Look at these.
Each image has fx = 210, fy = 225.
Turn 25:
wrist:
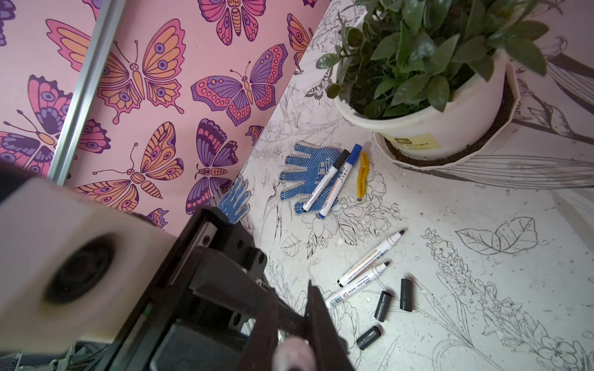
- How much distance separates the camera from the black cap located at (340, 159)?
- 37.1 cm
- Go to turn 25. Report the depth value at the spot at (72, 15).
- 40.4 cm
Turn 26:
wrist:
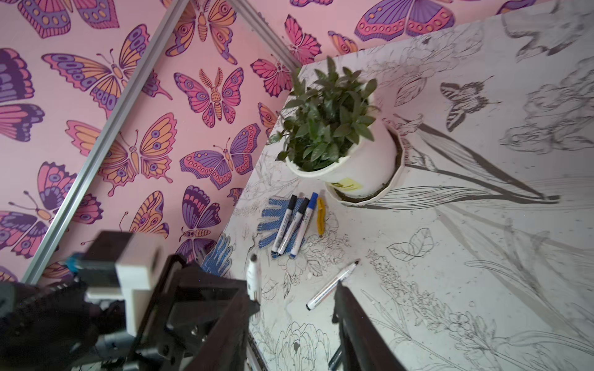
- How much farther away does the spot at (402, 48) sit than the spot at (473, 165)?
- 16.5 cm
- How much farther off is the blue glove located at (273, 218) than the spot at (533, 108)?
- 27.8 cm
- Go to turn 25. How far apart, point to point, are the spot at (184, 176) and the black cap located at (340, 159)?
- 51.5 cm
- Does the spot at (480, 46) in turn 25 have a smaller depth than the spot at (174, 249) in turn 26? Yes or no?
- Yes
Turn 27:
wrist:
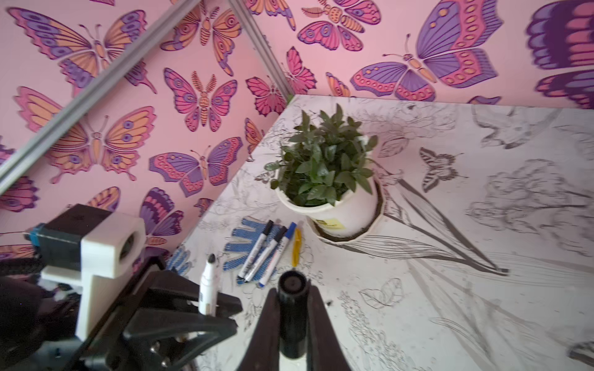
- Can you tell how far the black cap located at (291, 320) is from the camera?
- 8.2 cm
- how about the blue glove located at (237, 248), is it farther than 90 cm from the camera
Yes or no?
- No
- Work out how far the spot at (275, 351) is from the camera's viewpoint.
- 6.3 cm
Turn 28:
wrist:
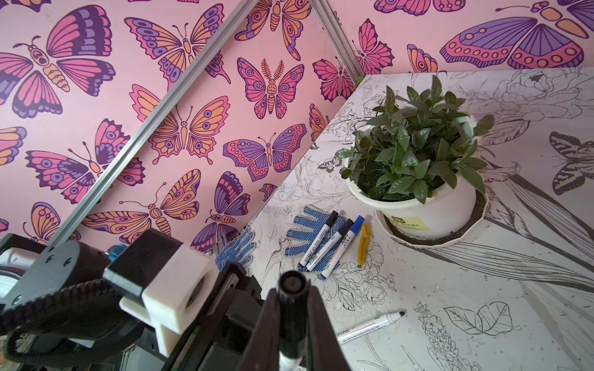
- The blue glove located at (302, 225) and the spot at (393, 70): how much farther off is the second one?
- 9.8 cm
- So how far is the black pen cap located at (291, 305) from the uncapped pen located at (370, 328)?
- 32.1 cm
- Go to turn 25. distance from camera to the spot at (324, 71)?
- 49.7 cm
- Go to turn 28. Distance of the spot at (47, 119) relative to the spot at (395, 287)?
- 80.1 cm
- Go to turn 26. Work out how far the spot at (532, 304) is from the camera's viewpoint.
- 21.7 cm
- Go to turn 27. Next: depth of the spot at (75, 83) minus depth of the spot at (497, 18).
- 15.4 cm
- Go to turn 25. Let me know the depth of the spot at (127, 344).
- 9.8 cm
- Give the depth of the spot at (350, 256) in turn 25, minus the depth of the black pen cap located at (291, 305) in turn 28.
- 25.9 cm
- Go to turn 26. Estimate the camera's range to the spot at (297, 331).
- 38.9 cm
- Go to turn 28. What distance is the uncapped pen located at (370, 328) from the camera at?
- 32.4 cm
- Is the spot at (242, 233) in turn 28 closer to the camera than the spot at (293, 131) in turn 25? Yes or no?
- No
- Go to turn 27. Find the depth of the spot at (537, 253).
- 26.6 cm
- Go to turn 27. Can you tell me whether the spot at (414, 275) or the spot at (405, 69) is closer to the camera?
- The spot at (414, 275)
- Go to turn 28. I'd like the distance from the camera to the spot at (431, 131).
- 23.1 cm
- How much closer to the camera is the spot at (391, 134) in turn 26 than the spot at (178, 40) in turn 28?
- 13.7 cm
